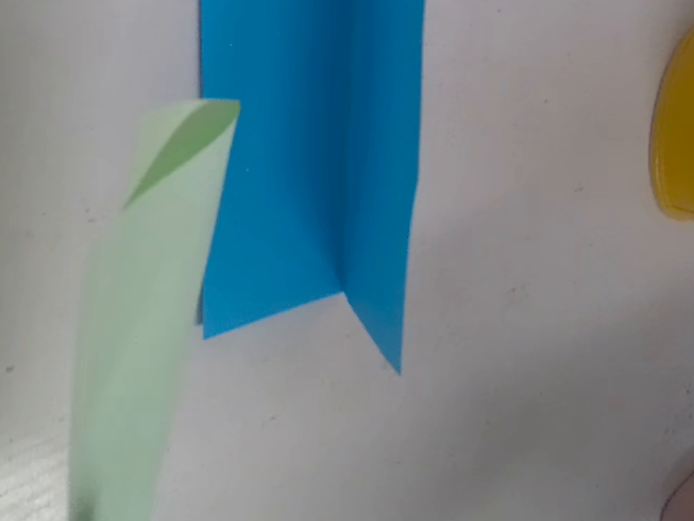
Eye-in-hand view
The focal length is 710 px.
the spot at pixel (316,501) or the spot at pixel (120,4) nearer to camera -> Between the spot at pixel (120,4) and the spot at pixel (316,501), the nearer to the camera turns out to be the spot at pixel (120,4).
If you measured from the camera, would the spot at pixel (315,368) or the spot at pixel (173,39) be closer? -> When the spot at pixel (315,368) and the spot at pixel (173,39) are compared by distance to the camera, the closer is the spot at pixel (173,39).
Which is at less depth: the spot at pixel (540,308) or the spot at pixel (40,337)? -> Comparing the spot at pixel (540,308) and the spot at pixel (40,337), the smaller distance from the camera belongs to the spot at pixel (40,337).
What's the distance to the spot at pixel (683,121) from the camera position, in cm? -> The photo places the spot at pixel (683,121) at a depth of 38.4 centimeters.
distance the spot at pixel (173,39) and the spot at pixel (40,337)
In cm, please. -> The segment joining the spot at pixel (173,39) and the spot at pixel (40,337) has a length of 7.9 centimeters.
